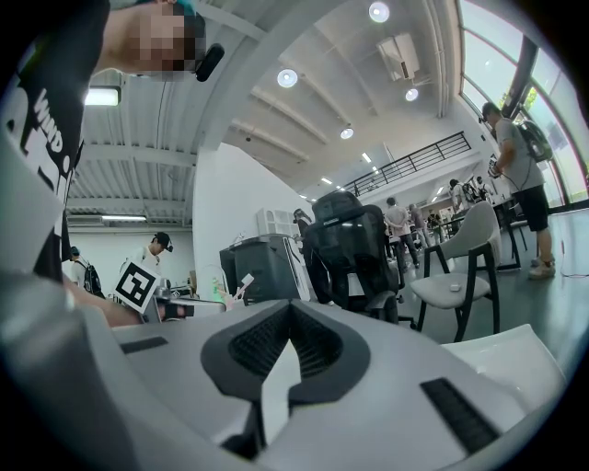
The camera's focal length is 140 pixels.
Not the pixel distance, the real one: how far is the spot at column 293, row 115 from the spot at column 258, row 130? Answer: 1.45m
Looking at this photo, would you say the spot at column 258, row 130 is nearer to the camera than the spot at column 194, row 226? Yes or no? Answer: no
distance camera the spot at column 269, row 146 Answer: 5.33m
What's the distance to the spot at column 396, row 127 from the camera position? Answer: 3.78m
Tell me how far it is between the spot at column 269, row 146 and the spot at column 187, row 223. Answer: 4.38m
